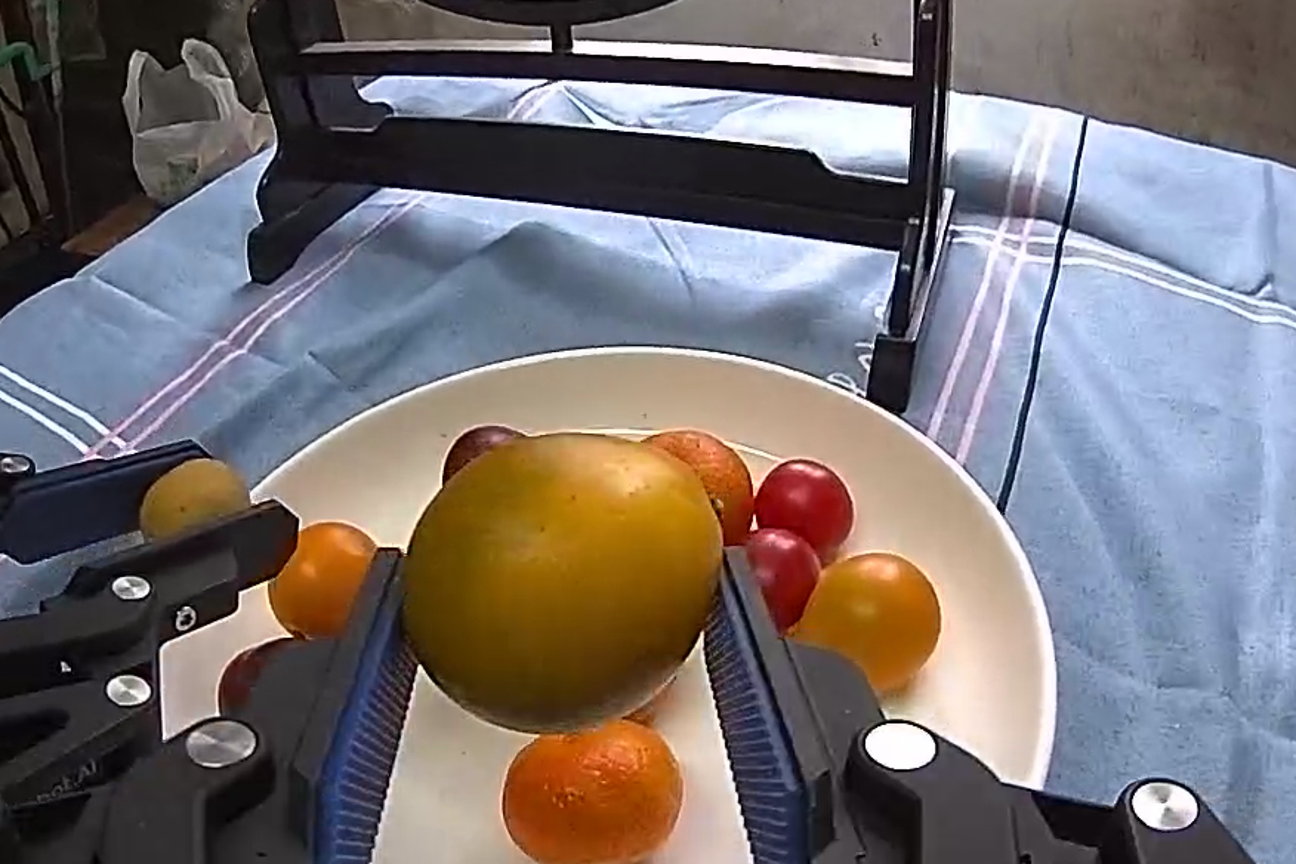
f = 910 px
open gripper how much for the larger green-yellow fruit, in cm? Tell me briefly.
Probably around 3.7 centimetres.

If you measured from the camera, would the plate or the larger green-yellow fruit be closer? Tell me briefly.
Closer: the larger green-yellow fruit

